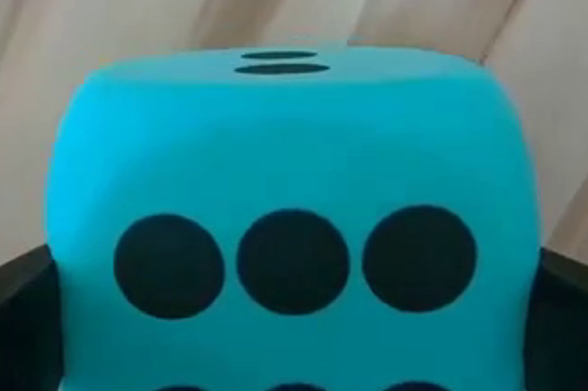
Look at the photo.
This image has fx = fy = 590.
Question: From fingertips to the teal die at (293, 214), what's the distance, in millimeters?
Answer: Roughly 25 millimetres.

